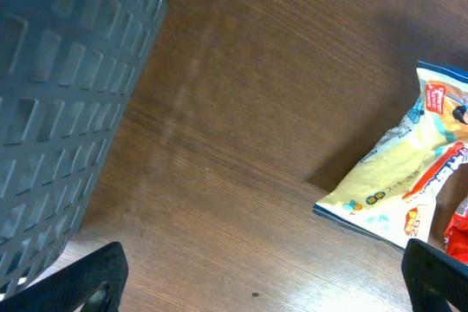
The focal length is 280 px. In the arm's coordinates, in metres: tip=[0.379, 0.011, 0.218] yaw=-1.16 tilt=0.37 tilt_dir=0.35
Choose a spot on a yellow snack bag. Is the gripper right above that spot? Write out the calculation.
Yellow snack bag: pixel (467, 120)
Spot straight below the gripper: (260, 169)
Gap right in the picture: about 0.173 m
Gap up in the picture: about 0.053 m
Picture right, in the arm's axes = (cos(yaw), sin(yaw)) = (cos(-1.16), sin(-1.16)) = (0.399, -0.917)
Picture up, in the arm's axes = (-sin(yaw), cos(yaw)) = (0.917, 0.399)
Move = gap right * picture right + gap up * picture up = 0.173 * (0.399, -0.917) + 0.053 * (0.917, 0.399) = (0.118, -0.137) m
Target = tip + move = (0.379, 0.011) + (0.118, -0.137) = (0.497, -0.126) m
Distance to move = sqrt(0.118^2 + (-0.137)^2) = 0.181 m
Lined up (within 0.02 m)? 0.181 >= 0.02, so no
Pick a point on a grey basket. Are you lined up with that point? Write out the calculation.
Grey basket: pixel (70, 46)
Spot straight below the gripper: (260, 169)
Gap right in the picture: about -0.110 m
Gap up in the picture: about 0.089 m
Picture right, in the arm's axes = (cos(yaw), sin(yaw)) = (cos(-1.16), sin(-1.16)) = (0.399, -0.917)
Picture up, in the arm's axes = (-sin(yaw), cos(yaw)) = (0.917, 0.399)
Move = gap right * picture right + gap up * picture up = -0.110 * (0.399, -0.917) + 0.089 * (0.917, 0.399) = (0.038, 0.136) m
Target = tip + move = (0.379, 0.011) + (0.038, 0.136) = (0.417, 0.147) m
Distance to move = sqrt(0.038^2 + 0.136^2) = 0.141 m
Lined up (within 0.02 m)? 0.141 >= 0.02, so no
